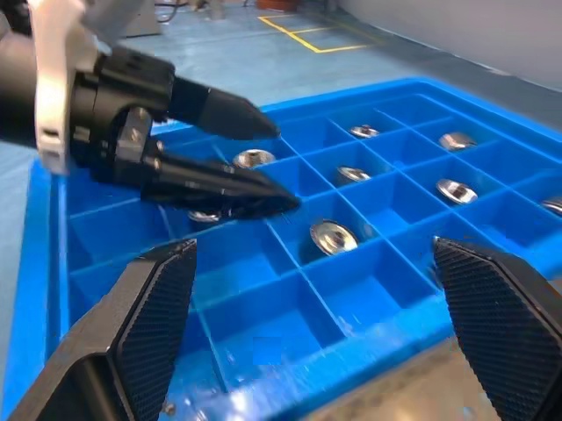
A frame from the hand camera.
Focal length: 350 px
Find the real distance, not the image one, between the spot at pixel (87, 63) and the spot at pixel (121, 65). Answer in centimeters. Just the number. 1.5
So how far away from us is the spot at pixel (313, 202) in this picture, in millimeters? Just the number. 244
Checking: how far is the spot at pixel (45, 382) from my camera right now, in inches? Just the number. 2.2
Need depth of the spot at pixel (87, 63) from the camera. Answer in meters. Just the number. 0.138
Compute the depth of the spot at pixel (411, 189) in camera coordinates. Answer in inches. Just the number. 10.3
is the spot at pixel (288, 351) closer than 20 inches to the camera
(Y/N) Y
